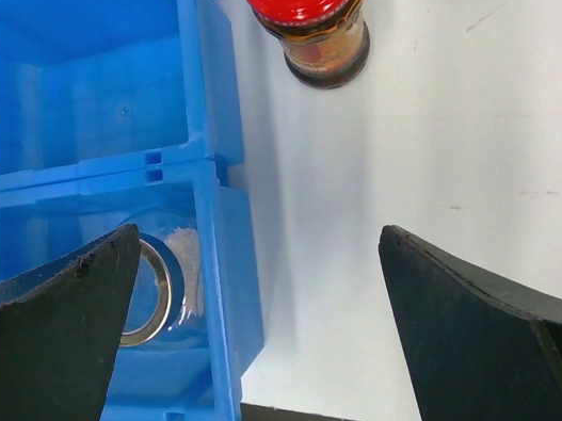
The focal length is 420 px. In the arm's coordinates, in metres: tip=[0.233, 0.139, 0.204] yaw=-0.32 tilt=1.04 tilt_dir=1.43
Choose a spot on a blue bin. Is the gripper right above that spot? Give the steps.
Blue bin: at (97, 29)
Spot straight below the gripper: (334, 235)
Offset right in the picture ≈ -0.189 m
Offset up in the picture ≈ 0.179 m
Picture right, in the arm's axes = (cos(yaw), sin(yaw)) = (cos(-0.32), sin(-0.32)) = (0.949, -0.315)
Picture up, in the arm's axes = (-sin(yaw), cos(yaw)) = (0.315, 0.949)
Move = offset right × picture right + offset up × picture up = -0.189 × (0.949, -0.315) + 0.179 × (0.315, 0.949) = (-0.123, 0.229) m
Target = tip + move = (0.233, 0.139) + (-0.123, 0.229) = (0.110, 0.368) m
Distance to move = √((-0.123)² + 0.229²) = 0.260 m
Lined up (within 0.02 m)? 0.260 ≥ 0.02, so no
